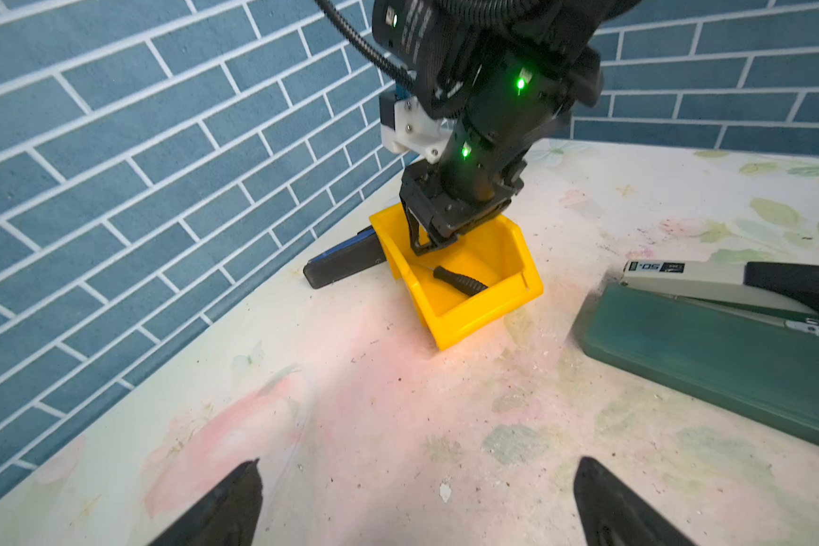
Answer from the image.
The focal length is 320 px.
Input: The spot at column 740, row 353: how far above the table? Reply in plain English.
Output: Its height is 22 mm.
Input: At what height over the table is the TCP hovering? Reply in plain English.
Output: The drop is 182 mm.
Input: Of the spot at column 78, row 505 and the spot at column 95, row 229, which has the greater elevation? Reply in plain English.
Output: The spot at column 95, row 229 is higher.
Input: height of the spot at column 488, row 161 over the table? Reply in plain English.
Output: Its height is 172 mm.
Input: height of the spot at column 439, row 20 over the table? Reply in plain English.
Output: It's 254 mm up.
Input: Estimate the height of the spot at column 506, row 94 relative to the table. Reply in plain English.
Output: It's 214 mm up.
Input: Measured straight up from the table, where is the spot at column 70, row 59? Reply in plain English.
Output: It's 300 mm up.
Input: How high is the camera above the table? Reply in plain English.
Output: The camera is at 281 mm.
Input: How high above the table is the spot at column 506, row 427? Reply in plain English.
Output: Its height is 0 mm.
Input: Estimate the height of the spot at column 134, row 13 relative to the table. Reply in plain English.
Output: It's 316 mm up.
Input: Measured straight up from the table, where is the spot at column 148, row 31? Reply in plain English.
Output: It's 300 mm up.
